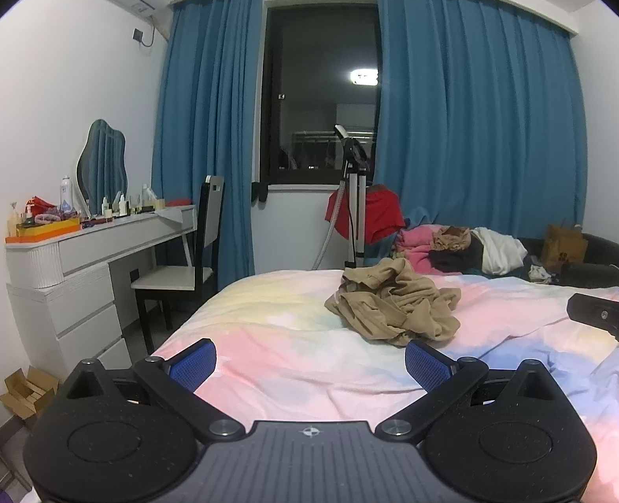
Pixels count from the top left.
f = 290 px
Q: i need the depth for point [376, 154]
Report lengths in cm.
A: Its depth is about 165.7 cm.
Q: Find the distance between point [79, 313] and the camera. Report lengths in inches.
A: Depth: 33.1 in.
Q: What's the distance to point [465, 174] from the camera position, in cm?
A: I'd say 161.6 cm.
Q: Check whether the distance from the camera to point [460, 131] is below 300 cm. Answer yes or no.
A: yes
